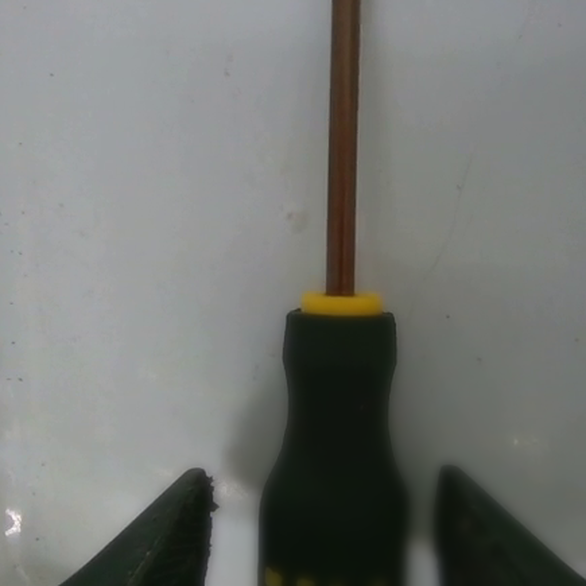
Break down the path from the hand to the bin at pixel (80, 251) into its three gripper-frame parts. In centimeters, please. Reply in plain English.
The bin at pixel (80, 251) is 4.9 centimetres left, 3.6 centimetres up and 3.0 centimetres forward.
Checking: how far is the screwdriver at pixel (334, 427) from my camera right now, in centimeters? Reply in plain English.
Roughly 8.2 centimetres from the viewpoint.
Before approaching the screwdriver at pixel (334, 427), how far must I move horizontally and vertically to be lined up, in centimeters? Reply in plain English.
Move the gripper 0.2 centimetres right and 2.0 centimetres up.
